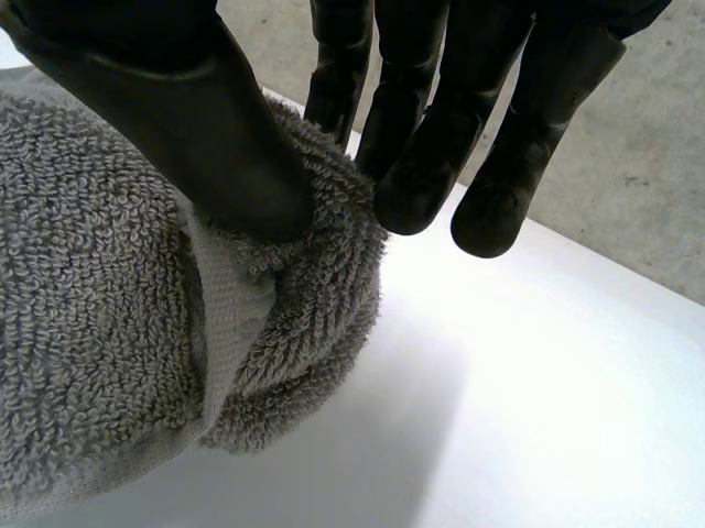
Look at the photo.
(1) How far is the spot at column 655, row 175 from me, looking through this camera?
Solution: About 56.2cm
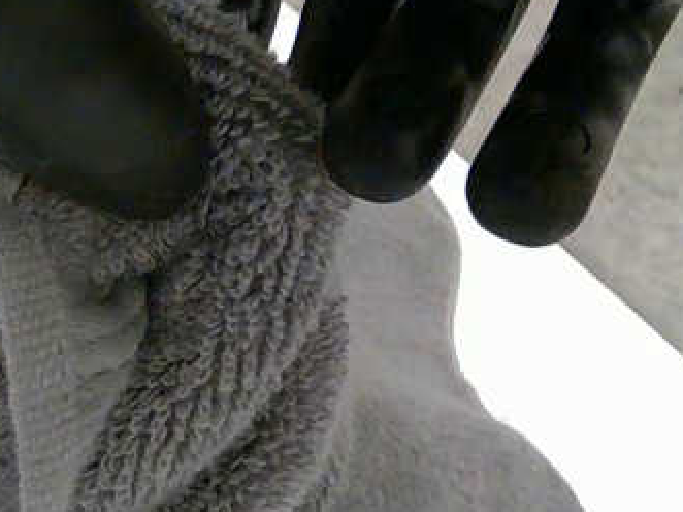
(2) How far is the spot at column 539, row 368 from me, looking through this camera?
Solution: About 50.4cm
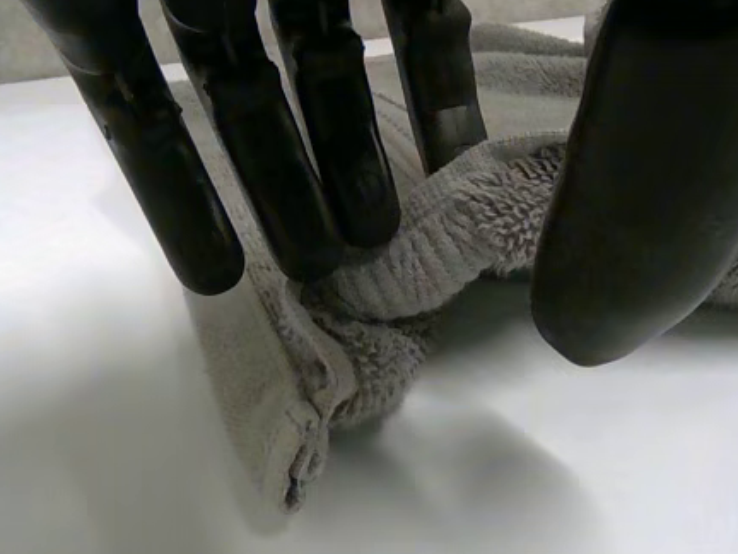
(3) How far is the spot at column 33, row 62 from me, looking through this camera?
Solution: About 58.6cm
